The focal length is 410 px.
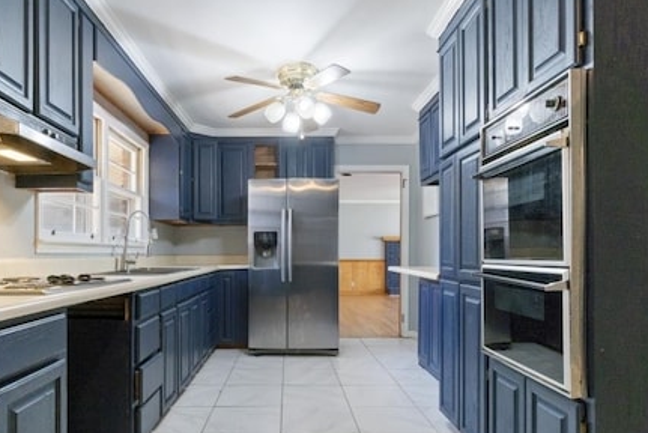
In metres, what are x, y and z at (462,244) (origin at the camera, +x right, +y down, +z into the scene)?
(0.73, 0.16, 2.26)

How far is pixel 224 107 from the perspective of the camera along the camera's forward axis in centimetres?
391

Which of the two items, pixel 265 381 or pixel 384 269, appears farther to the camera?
pixel 384 269

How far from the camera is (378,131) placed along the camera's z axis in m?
4.81

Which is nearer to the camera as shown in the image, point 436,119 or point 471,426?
point 471,426

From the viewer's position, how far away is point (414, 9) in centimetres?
253

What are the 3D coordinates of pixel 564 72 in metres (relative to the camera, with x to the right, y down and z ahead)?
(0.75, -0.44, 1.42)

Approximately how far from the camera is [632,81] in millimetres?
1341

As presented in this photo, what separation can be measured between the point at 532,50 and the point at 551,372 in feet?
3.78

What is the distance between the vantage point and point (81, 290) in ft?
4.53

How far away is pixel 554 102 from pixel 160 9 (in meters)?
2.10

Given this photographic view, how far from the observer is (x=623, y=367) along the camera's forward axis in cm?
125

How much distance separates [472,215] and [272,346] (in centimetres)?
249

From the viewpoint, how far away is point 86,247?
266 cm

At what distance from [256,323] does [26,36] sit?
9.56 ft

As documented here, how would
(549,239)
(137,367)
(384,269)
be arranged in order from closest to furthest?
(549,239), (137,367), (384,269)

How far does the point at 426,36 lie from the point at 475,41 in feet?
2.47

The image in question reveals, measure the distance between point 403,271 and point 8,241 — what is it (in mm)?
2674

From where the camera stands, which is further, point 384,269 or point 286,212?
point 384,269

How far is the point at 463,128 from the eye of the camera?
7.46 ft

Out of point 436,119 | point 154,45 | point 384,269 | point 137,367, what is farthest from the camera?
point 384,269

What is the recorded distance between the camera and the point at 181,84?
3.40 m

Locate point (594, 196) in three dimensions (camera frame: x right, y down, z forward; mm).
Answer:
(797, -52, 1305)
